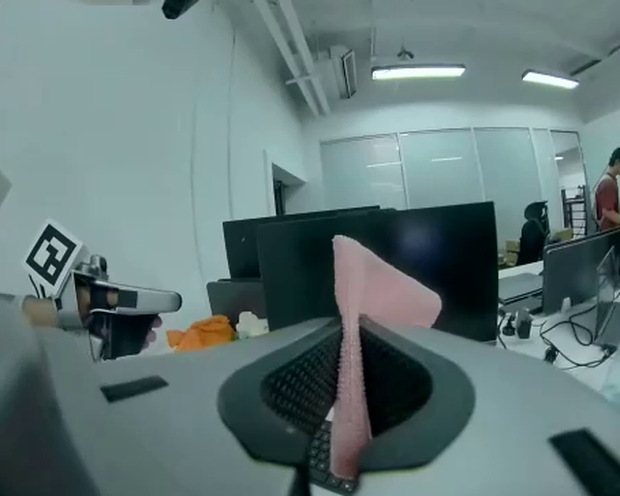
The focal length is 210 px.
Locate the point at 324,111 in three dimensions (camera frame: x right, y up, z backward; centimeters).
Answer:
(14.9, 199.9, -263.7)

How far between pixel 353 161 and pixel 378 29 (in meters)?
1.870

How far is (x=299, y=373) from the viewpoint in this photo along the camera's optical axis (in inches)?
2.99

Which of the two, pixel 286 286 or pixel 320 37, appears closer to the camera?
pixel 286 286

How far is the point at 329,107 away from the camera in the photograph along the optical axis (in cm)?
270.1

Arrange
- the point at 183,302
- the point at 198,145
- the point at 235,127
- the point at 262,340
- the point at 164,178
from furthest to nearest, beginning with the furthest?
the point at 235,127
the point at 198,145
the point at 183,302
the point at 164,178
the point at 262,340

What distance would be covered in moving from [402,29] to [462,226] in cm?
308.9

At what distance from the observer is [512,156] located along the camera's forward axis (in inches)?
79.82

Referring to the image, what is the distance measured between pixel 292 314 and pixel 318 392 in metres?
0.429

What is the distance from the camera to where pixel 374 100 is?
2.516m

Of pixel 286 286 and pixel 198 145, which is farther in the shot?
pixel 198 145

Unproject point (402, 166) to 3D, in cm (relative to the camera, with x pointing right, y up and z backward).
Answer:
(129.6, 116.0, -258.0)

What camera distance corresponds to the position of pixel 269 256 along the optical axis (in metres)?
0.506

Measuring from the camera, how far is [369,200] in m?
2.774

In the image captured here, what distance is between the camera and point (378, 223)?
1.307 ft

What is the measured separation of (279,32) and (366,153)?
1.915 m

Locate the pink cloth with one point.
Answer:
[378, 287]

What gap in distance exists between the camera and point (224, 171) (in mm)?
1257
